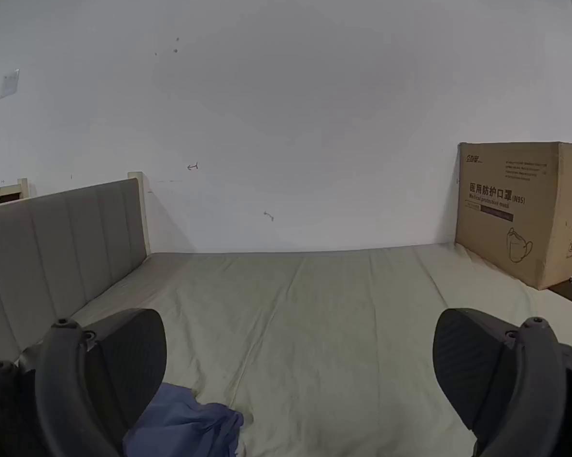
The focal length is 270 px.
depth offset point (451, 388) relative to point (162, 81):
-0.97 metres
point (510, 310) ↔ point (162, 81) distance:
1.58 metres
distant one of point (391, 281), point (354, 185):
Point (354, 185)
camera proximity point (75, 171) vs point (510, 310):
Point (510, 310)
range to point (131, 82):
1.05 metres
